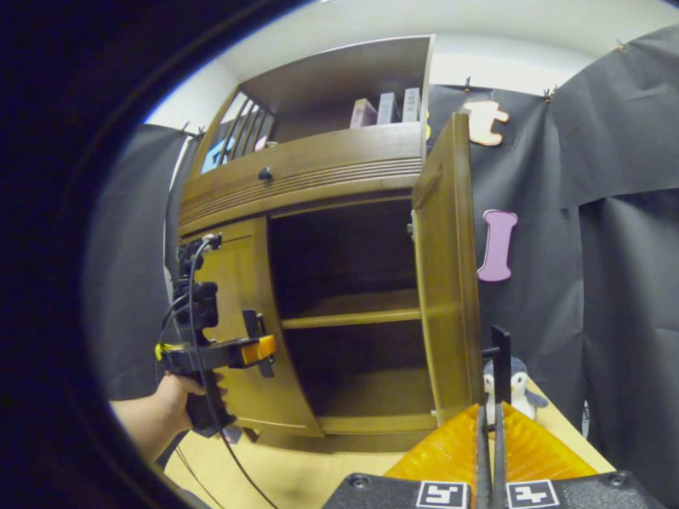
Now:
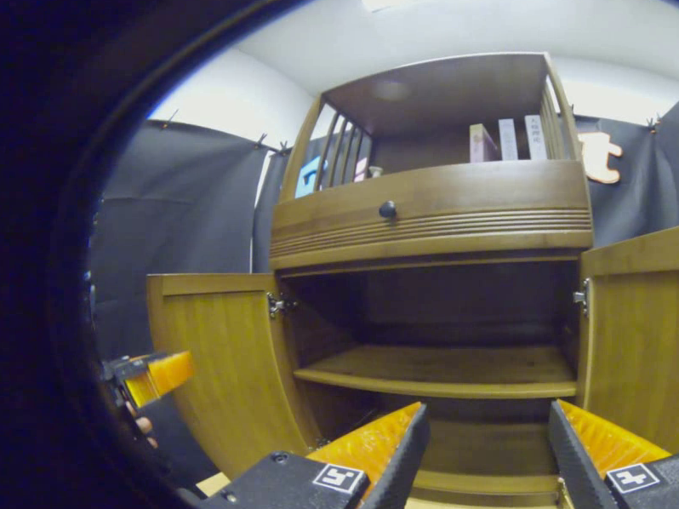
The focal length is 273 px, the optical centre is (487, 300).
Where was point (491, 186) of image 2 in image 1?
[348, 146]
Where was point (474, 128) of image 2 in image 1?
[358, 103]
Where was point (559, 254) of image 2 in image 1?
[395, 195]
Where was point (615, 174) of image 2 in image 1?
[498, 137]
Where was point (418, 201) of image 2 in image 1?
[289, 164]
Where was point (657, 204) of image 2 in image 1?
[539, 163]
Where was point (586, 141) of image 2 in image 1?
[474, 109]
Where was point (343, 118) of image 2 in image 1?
[251, 102]
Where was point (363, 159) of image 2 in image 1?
[264, 136]
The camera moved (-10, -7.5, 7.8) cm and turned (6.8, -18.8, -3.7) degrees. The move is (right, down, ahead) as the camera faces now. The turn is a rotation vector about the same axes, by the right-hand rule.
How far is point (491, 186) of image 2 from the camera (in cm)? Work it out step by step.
In image 1: (348, 146)
Lens distortion: too large to triangulate
Depth ≈ 35.7 cm
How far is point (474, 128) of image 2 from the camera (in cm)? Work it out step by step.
In image 1: (358, 103)
Lens distortion: too large to triangulate
Depth ≈ 61.4 cm
